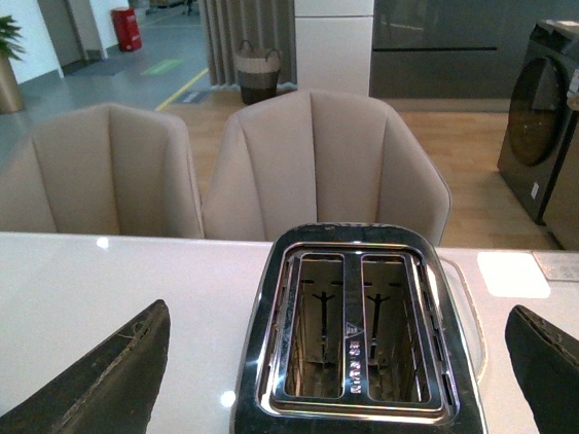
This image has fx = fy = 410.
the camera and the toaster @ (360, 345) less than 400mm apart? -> yep
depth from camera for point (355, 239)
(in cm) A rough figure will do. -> It's 38cm away.
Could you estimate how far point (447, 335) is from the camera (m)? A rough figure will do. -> Somewhere near 0.28m.
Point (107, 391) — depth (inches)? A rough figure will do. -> I'd estimate 3in.
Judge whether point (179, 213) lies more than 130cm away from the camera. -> nope
